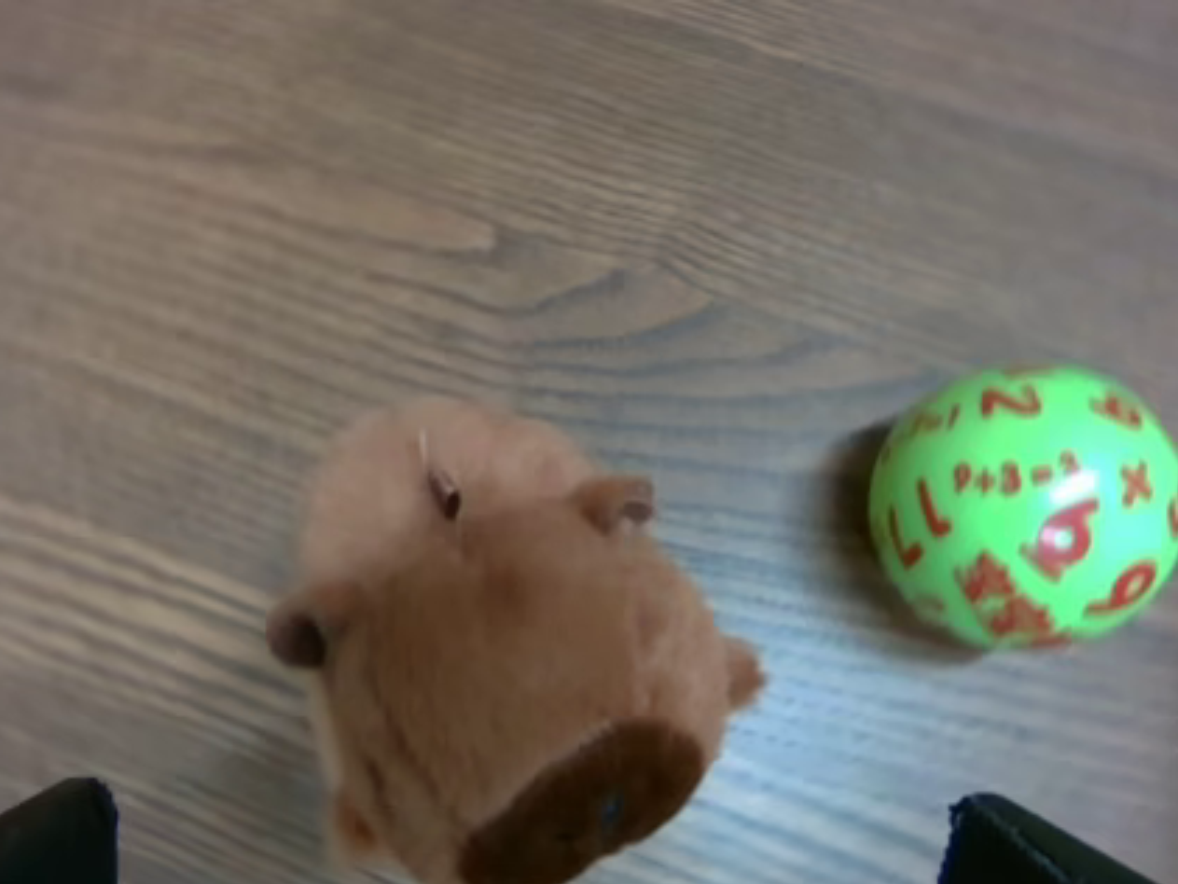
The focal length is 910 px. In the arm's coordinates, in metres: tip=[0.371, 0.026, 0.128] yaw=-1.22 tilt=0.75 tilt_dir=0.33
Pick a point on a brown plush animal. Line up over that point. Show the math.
Brown plush animal: at (530, 683)
Where the gripper would land: (524, 815)
Error right in the picture ≈ 0.000 m
Error up in the picture ≈ 0.018 m
Picture right, in the arm's axes = (cos(yaw), sin(yaw)) = (cos(-1.22), sin(-1.22)) = (0.344, -0.939)
Picture up, in the arm's axes = (-sin(yaw), cos(yaw)) = (0.939, 0.344)
Move = error right × picture right + error up × picture up = 0.000 × (0.344, -0.939) + 0.018 × (0.939, 0.344) = (0.017, 0.006) m
Goal = tip + move = (0.371, 0.026) + (0.017, 0.006) = (0.388, 0.032) m
Length of the move = √(0.017² + 0.006²) = 0.018 m
Lined up to begin with (within 0.02 m)? 0.018 < 0.02, so yes
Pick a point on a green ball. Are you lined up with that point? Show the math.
Green ball: at (1028, 485)
Where the gripper would land: (524, 815)
Error right in the picture ≈ 0.102 m
Error up in the picture ≈ 0.063 m
Picture right, in the arm's axes = (cos(yaw), sin(yaw)) = (cos(-1.22), sin(-1.22)) = (0.344, -0.939)
Picture up, in the arm's axes = (-sin(yaw), cos(yaw)) = (0.939, 0.344)
Move = error right × picture right + error up × picture up = 0.102 × (0.344, -0.939) + 0.063 × (0.939, 0.344) = (0.094, -0.074) m
Goal = tip + move = (0.371, 0.026) + (0.094, -0.074) = (0.465, -0.048) m
Length of the move = √(0.094² + (-0.074)²) = 0.120 m
Lined up (within 0.02 m)? 0.120 ≥ 0.02, so no
